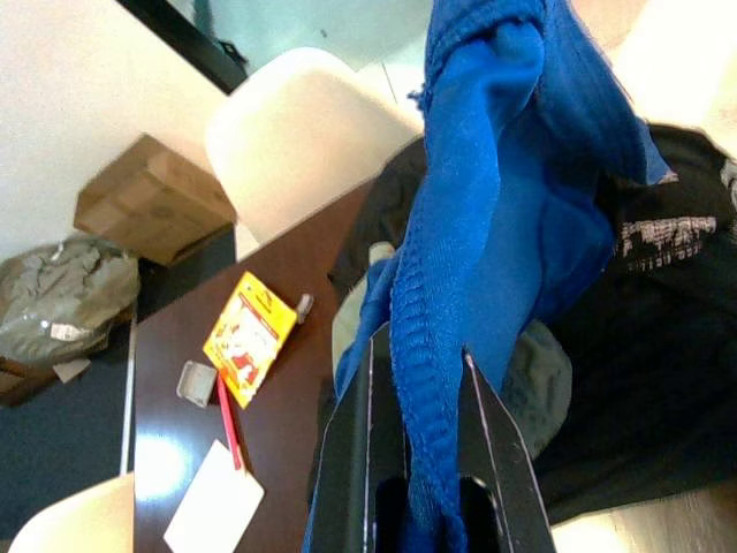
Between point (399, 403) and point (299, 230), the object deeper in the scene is point (299, 230).
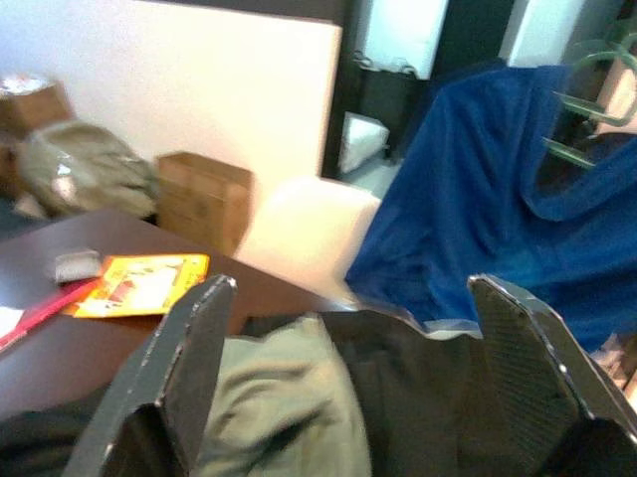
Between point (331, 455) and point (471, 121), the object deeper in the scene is point (471, 121).
